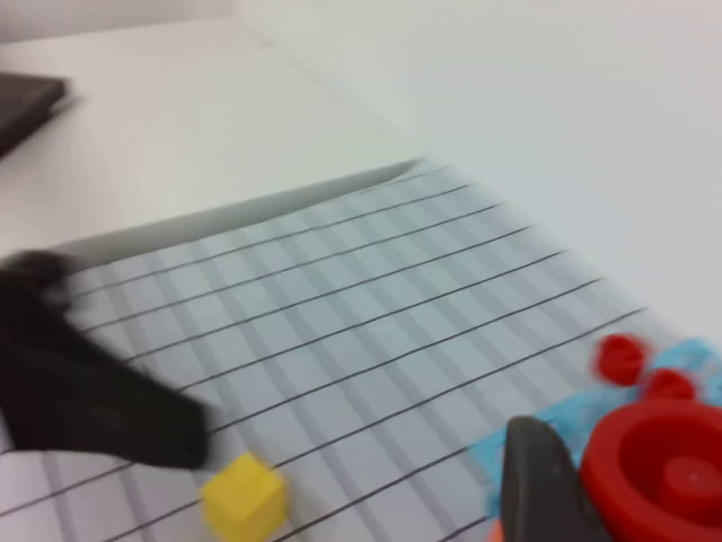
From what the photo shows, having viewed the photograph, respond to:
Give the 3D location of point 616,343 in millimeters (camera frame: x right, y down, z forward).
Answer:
(165, 39, 428)

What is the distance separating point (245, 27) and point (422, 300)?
2.290ft

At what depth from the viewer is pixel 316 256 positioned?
0.621 meters

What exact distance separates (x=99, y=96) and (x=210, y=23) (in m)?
0.308

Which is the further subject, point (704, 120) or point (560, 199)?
point (560, 199)

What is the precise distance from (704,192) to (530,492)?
465 millimetres

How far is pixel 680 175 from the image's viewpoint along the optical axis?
19.53 inches

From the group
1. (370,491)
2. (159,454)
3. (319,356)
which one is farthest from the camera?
(319,356)

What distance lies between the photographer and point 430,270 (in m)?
0.614

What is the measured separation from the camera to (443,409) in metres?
0.486

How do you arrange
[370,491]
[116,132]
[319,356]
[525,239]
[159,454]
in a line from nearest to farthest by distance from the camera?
[159,454] → [370,491] → [319,356] → [525,239] → [116,132]

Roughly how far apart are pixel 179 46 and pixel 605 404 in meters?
0.833

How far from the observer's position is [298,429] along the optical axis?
465 millimetres

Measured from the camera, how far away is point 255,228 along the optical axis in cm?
65.2

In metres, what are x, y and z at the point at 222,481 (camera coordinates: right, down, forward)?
(-0.075, 0.115, 0.394)

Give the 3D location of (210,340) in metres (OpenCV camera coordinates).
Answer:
(-0.110, 0.046, 0.529)

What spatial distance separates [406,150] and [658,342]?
0.364 m

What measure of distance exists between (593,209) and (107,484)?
16.88 inches

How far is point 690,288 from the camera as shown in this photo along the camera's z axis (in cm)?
51.7

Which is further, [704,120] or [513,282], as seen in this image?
[513,282]

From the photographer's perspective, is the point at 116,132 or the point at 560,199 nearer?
the point at 560,199

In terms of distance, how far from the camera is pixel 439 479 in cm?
44.0

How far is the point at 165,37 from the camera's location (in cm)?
103.6
